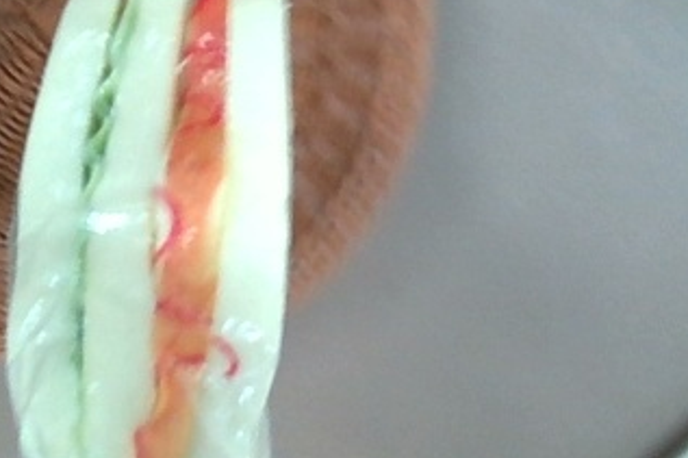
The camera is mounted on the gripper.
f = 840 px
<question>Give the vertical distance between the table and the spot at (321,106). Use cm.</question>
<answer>2.2</answer>
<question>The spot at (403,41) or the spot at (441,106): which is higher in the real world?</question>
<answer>spot at (403,41)</answer>
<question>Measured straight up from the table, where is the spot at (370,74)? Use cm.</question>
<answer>4.7</answer>
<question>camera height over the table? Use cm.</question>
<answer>38.4</answer>
